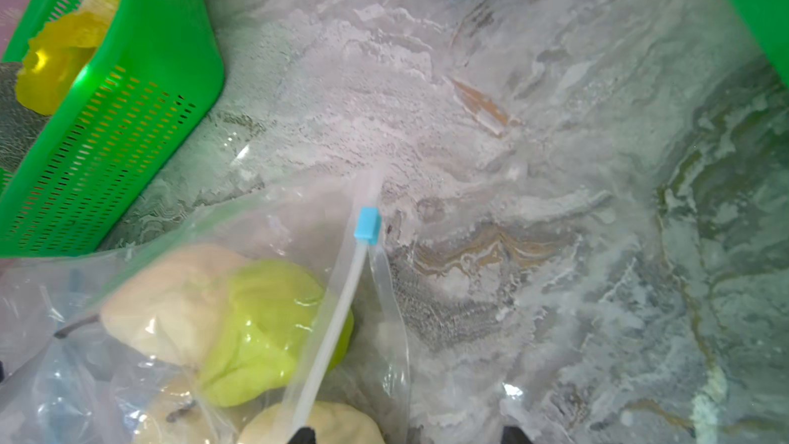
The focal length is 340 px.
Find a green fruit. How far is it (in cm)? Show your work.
Position in the image: (276, 296)
Endpoints: (222, 323), (302, 350)
Apparent span = √((302 - 222)² + (350 - 323)²) = 84 px
True span ≈ 4.4 cm
Distance = focal length × true span / apparent span = 340 × 4.4 / 84 = 17.8 cm
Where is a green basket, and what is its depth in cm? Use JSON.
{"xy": [146, 88], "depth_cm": 28.6}
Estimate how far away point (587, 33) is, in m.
0.173
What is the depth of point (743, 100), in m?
0.138
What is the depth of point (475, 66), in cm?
20.3
